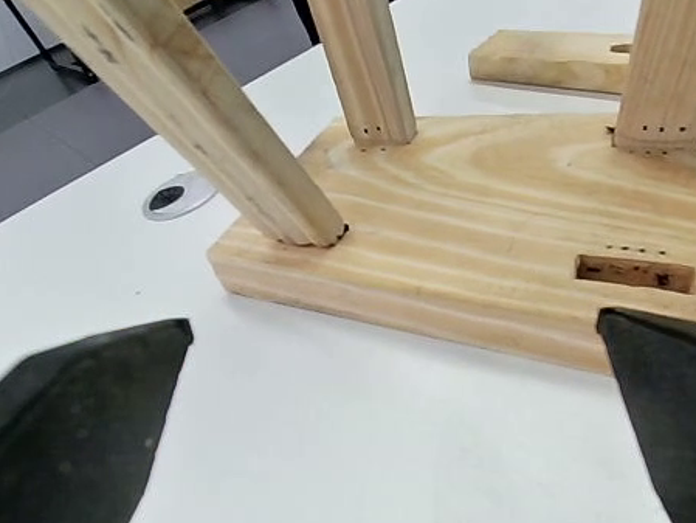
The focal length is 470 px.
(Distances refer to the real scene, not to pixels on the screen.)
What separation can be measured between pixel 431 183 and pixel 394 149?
1.71 inches

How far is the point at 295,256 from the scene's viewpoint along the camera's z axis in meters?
0.223

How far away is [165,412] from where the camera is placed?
0.084 m

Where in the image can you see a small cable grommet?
(169, 197)

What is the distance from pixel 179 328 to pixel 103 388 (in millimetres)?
25

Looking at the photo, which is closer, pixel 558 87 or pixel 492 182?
pixel 492 182

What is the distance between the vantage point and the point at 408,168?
253 millimetres

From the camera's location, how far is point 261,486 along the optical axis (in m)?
0.178

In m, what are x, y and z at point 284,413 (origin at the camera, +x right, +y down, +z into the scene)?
(-0.028, 0.067, 0.201)

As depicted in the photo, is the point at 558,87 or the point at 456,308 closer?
the point at 456,308

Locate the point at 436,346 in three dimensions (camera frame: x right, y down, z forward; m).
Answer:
(0.039, 0.038, 0.203)

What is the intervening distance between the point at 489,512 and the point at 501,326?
6.7 centimetres

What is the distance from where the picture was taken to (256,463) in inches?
7.34

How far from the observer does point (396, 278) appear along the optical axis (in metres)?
0.196

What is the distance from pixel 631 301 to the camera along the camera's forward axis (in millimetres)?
159

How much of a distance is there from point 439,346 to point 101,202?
0.315 metres

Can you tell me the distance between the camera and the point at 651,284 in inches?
6.50
